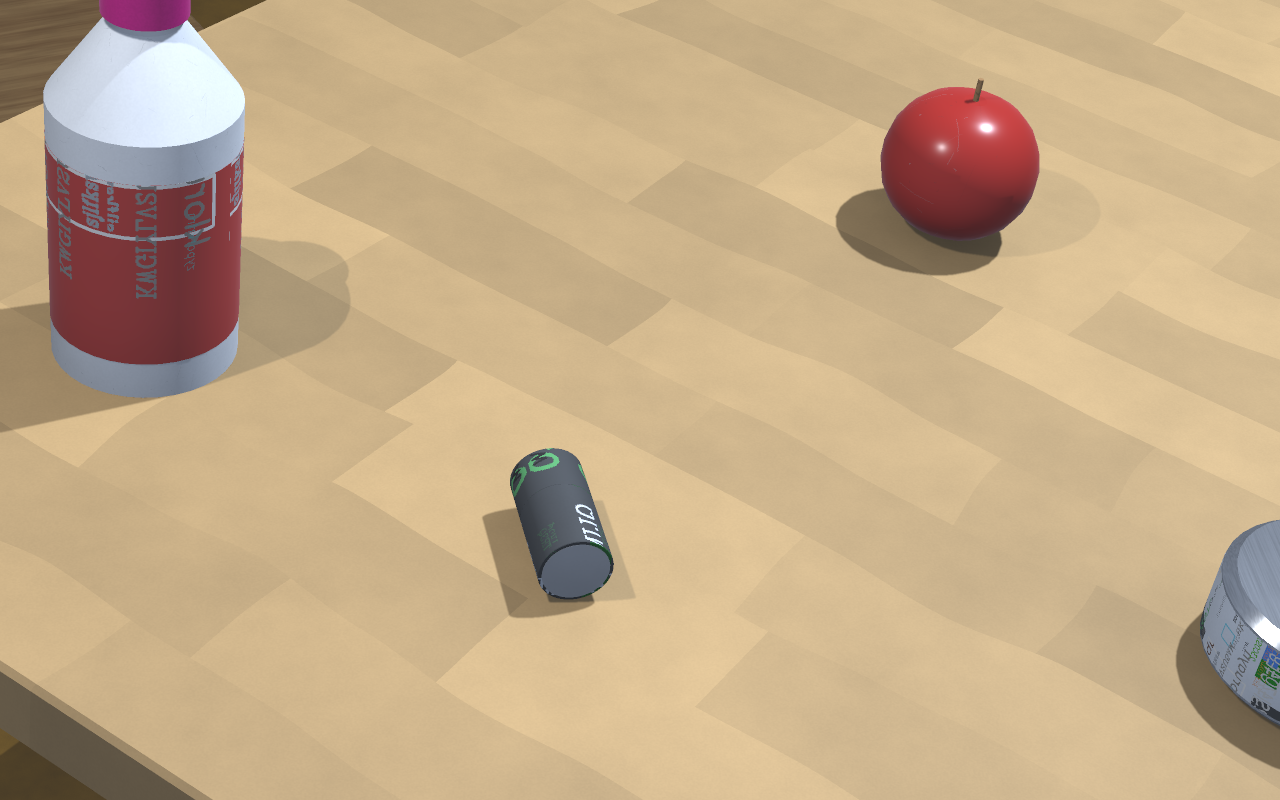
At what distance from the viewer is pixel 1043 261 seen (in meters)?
0.957

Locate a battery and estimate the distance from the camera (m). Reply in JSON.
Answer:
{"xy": [561, 524], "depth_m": 0.734}

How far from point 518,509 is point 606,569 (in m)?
0.041

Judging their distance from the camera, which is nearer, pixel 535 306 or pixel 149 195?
pixel 149 195

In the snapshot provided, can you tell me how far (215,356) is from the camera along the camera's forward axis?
0.806 metres

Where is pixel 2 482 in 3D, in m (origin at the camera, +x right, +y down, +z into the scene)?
(-0.217, 0.028, 0.752)

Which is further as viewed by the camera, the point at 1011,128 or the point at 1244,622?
the point at 1011,128

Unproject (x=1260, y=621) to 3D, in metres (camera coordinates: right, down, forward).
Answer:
(0.205, 0.073, 0.730)

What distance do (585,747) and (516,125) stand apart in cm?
38.2

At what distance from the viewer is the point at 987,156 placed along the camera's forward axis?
0.919 metres

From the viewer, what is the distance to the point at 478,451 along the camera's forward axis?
80.0 centimetres

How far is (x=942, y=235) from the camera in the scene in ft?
3.098

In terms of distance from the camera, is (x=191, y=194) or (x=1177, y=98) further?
(x=1177, y=98)

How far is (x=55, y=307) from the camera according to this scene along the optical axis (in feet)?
2.603

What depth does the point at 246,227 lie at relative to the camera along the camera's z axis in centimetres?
89.5

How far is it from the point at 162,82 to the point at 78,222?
0.060 m

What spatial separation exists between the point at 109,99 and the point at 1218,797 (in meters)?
0.429

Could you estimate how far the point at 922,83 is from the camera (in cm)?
107.4
